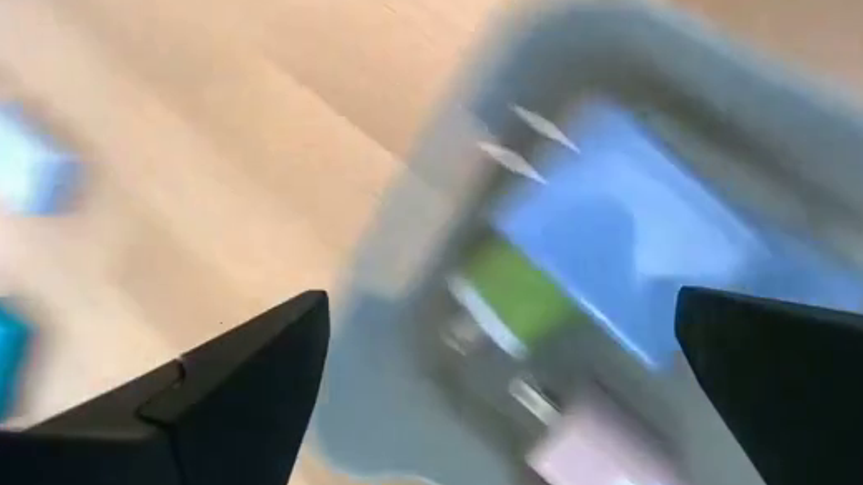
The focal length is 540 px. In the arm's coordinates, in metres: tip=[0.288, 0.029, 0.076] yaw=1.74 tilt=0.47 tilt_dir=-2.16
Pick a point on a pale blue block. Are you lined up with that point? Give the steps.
Pale blue block: pixel (14, 158)
Spot straight below the gripper: (559, 276)
Offset right in the picture ≈ -0.274 m
Offset up in the picture ≈ 0.043 m
Picture right, in the arm's axes = (cos(yaw), sin(yaw)) = (cos(1.74), sin(1.74)) = (-0.168, 0.986)
Picture up, in the arm's axes = (-sin(yaw), cos(yaw)) = (-0.986, -0.168)
Move = offset right × picture right + offset up × picture up = -0.274 × (-0.168, 0.986) + 0.043 × (-0.986, -0.168) = (0.004, -0.277) m
Target = tip + move = (0.288, 0.029) + (0.004, -0.277) = (0.292, -0.248) m
Length of the move = √(0.004² + (-0.277)²) = 0.277 m
Lined up (within 0.02 m)? 0.277 ≥ 0.02, so no
